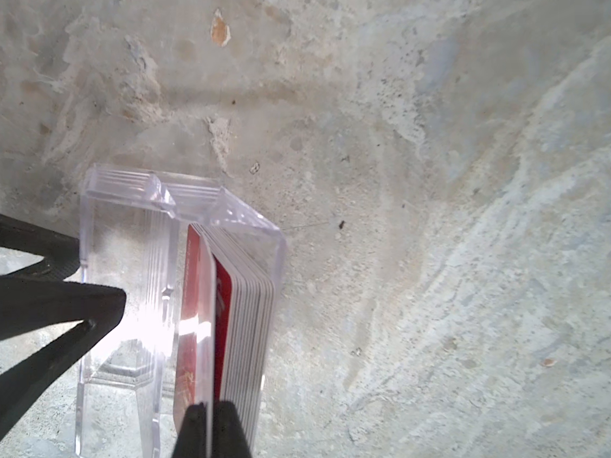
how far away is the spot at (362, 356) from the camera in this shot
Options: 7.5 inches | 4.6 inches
7.5 inches
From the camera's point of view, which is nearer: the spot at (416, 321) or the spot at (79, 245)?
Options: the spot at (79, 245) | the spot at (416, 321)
the spot at (79, 245)
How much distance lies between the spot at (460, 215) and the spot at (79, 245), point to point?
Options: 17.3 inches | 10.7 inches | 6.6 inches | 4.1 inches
6.6 inches
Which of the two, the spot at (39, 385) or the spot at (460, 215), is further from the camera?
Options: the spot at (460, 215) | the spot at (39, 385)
the spot at (460, 215)
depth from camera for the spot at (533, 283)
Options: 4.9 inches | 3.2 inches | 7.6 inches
7.6 inches
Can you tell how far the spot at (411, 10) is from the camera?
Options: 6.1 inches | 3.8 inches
6.1 inches
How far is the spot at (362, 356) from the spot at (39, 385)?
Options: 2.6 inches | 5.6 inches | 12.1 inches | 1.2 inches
5.6 inches
